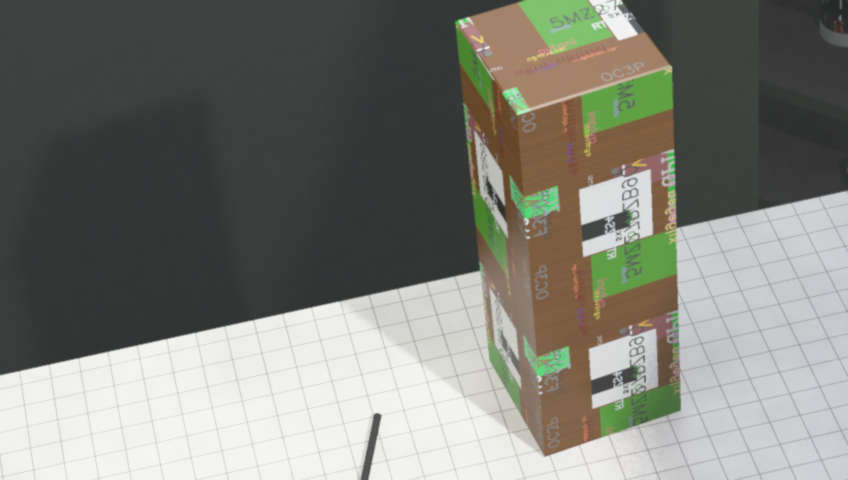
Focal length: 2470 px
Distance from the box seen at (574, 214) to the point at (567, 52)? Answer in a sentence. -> The box seen at (574, 214) lies at a distance from the point at (567, 52) of about 7.0 cm.
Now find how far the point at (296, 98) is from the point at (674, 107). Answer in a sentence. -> Taking depth into account, the point at (674, 107) and the point at (296, 98) are 25.4 cm apart.
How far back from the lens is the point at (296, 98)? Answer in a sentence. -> In this image, the depth of the point at (296, 98) is roughly 154.1 cm.
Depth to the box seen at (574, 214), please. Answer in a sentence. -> The photo places the box seen at (574, 214) at a depth of 103.6 cm.
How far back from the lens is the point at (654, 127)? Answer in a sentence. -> The camera depth at the point at (654, 127) is 102.1 cm.
